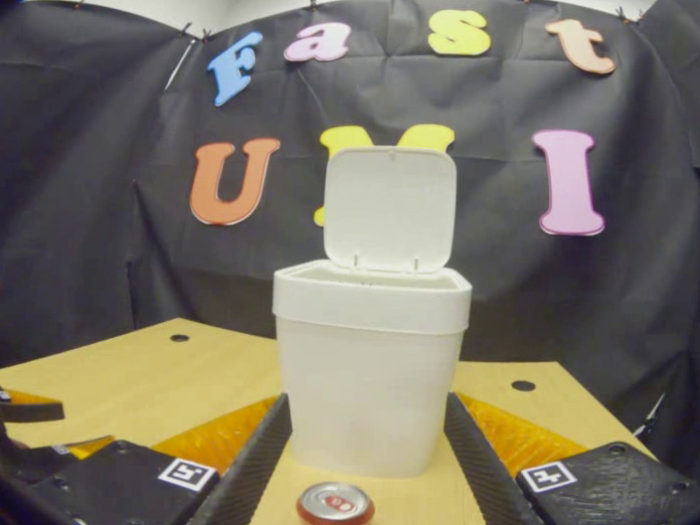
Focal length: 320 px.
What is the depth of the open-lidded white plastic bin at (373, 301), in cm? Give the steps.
Physical size ≈ 18.8 cm
Opposite edges: (273, 312), (468, 312)
Apparent size = 468 − 273 = 195 px
Depth = focal length × physical size ÷ apparent size = 320 × 18.8 ÷ 195 = 30.9 cm
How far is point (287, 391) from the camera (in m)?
0.311
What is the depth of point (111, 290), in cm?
77.9
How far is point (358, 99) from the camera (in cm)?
78.6
